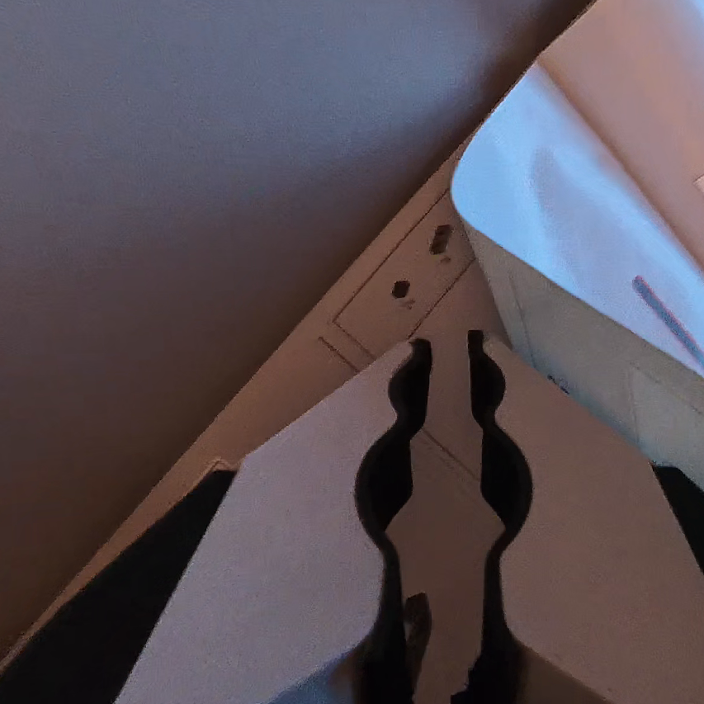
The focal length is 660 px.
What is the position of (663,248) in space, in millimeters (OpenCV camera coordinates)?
(96, -31, 191)

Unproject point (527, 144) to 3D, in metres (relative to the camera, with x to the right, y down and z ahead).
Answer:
(0.049, -0.055, 0.177)

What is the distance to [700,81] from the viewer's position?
181 mm

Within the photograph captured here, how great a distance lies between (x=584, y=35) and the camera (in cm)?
17.9

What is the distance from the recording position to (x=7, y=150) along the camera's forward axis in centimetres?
14.4

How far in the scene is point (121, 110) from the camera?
0.151 meters

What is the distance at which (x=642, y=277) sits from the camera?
7.42 inches

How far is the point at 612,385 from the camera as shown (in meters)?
0.113

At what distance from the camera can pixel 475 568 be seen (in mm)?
169

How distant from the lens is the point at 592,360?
11.8 centimetres

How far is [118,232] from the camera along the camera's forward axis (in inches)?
5.87
